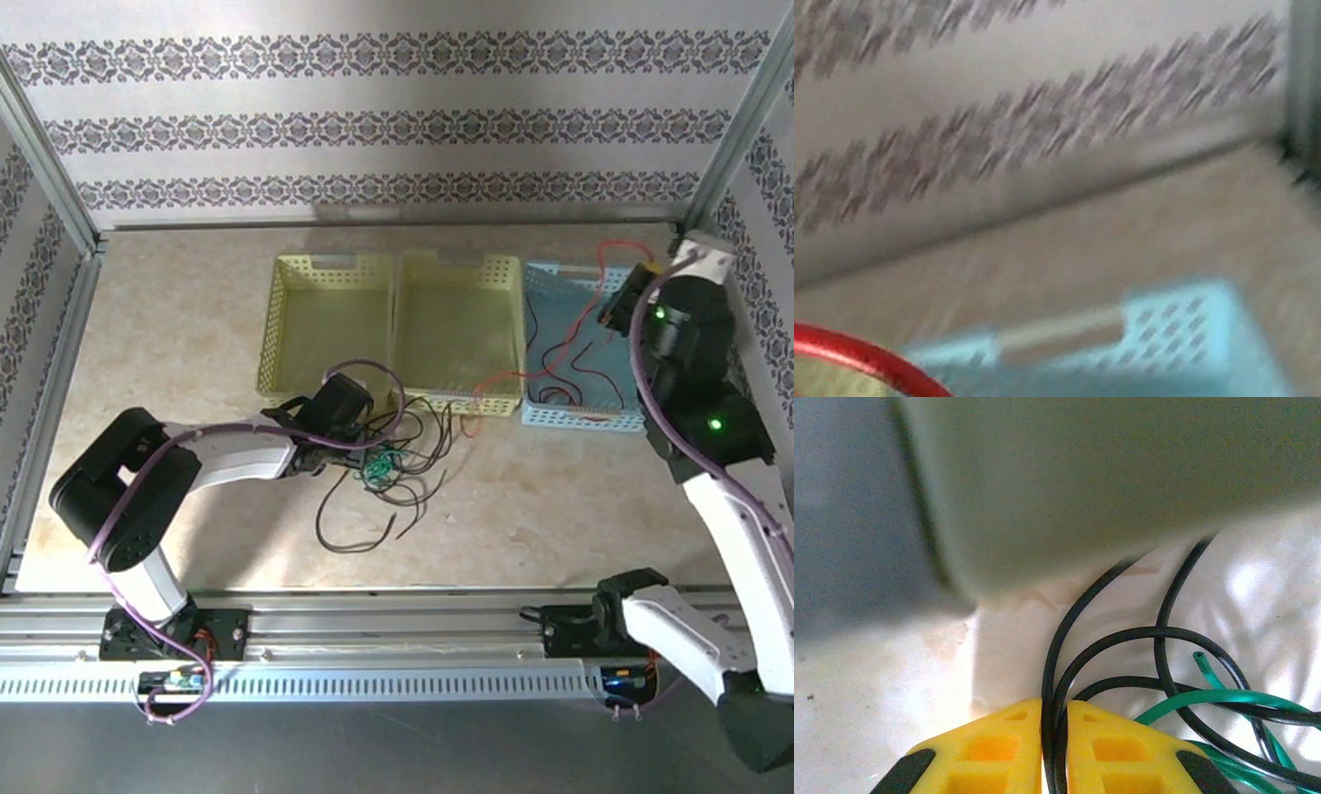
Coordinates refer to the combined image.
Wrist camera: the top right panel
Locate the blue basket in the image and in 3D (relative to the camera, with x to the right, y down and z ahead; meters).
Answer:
(1223, 366), at (0.102, 0.104, 0.496)

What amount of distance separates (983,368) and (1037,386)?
0.131 feet

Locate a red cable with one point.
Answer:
(822, 342)

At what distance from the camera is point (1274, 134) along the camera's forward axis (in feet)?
2.273

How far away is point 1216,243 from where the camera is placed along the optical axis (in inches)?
23.62

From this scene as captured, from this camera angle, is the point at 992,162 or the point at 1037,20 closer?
the point at 1037,20

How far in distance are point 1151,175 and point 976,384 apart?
27.7 centimetres

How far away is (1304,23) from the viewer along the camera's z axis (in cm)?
62.1

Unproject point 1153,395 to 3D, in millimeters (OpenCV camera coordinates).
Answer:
(59, 125, 500)

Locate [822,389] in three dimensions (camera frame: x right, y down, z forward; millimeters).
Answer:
(-148, 121, 472)

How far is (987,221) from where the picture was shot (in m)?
0.671

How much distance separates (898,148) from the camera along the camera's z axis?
60.1 centimetres

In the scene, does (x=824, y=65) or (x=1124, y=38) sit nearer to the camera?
(x=824, y=65)

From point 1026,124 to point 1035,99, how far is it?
2.4 centimetres

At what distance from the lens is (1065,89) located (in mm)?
615

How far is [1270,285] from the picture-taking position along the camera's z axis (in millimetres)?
562

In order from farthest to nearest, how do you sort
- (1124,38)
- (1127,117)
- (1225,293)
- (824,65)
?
(1127,117) > (1124,38) > (824,65) > (1225,293)

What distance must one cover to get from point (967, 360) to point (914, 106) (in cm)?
21.4

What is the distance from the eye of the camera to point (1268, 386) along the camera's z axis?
423mm
